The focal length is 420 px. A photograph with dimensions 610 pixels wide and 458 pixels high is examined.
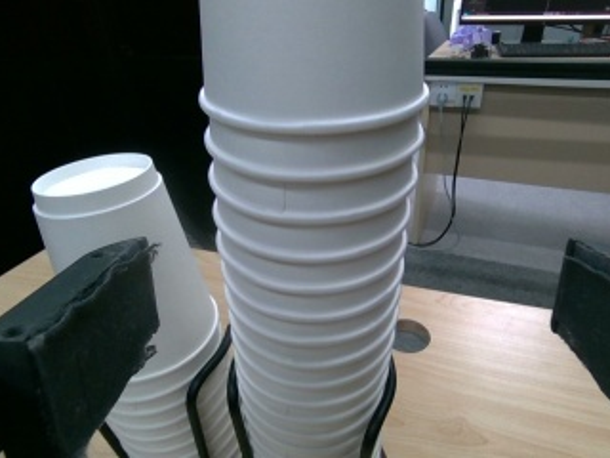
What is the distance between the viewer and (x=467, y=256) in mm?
1669

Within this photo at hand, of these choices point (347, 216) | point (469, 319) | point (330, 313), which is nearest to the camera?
point (347, 216)

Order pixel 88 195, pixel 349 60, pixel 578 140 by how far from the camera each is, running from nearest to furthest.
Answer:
pixel 349 60 < pixel 88 195 < pixel 578 140

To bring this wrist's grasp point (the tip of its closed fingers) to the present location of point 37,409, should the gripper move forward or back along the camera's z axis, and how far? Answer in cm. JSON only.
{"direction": "back", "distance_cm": 5.3}

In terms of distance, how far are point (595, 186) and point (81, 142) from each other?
1.752 metres

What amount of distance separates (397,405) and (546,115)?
1.321m

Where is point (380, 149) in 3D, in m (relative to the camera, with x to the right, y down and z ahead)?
(0.026, -0.027, 0.139)

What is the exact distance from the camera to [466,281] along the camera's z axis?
60.46 inches

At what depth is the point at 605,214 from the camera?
1.886m

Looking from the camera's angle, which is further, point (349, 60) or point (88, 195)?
point (88, 195)

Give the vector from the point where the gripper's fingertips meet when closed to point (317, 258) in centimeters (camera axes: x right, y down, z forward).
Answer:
(-0.8, 0.4, 4.0)

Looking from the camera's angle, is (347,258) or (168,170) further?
(168,170)

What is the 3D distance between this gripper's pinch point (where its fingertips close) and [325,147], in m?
0.039

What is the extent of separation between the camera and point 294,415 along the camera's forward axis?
0.666 feet

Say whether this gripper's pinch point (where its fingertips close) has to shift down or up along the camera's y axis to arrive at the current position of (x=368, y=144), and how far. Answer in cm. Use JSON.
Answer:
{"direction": "up", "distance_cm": 3.4}

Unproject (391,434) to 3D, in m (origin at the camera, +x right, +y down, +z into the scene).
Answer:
(0.073, 0.171, 0.342)

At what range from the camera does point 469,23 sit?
154.5 cm

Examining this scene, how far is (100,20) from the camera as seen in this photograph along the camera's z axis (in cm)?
130.0

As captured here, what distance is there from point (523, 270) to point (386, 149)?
1.661m

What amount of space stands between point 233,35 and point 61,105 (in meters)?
1.432

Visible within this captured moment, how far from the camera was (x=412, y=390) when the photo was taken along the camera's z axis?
379mm

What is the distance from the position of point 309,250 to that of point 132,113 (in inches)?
60.59

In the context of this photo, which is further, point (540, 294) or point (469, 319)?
point (540, 294)

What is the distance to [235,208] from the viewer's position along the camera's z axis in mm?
155

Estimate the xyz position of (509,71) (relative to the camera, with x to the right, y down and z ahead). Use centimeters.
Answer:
(50.8, -39.0, 100.3)

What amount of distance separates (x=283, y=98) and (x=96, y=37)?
147.1cm

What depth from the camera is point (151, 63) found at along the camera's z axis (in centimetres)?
139.8
